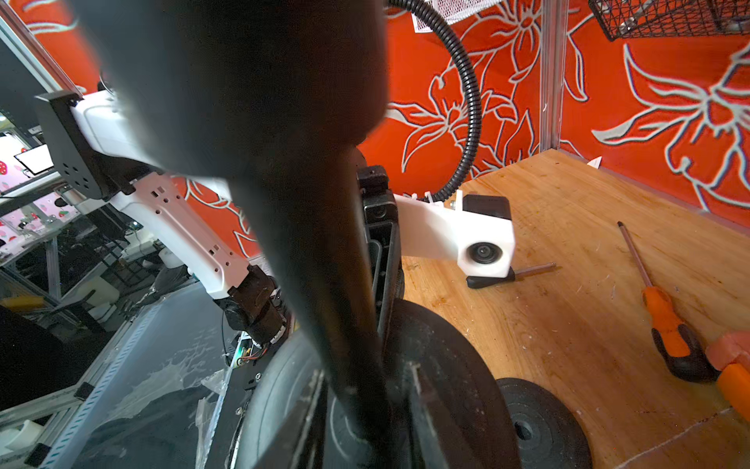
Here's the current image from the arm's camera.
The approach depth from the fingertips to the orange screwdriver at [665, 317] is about 0.171 metres.
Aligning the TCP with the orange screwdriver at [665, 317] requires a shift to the right.
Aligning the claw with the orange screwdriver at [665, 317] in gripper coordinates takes 0.345 metres right and 0.135 metres down.
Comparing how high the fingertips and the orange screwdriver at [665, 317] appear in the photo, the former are lower.
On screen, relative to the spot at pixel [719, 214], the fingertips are lower.
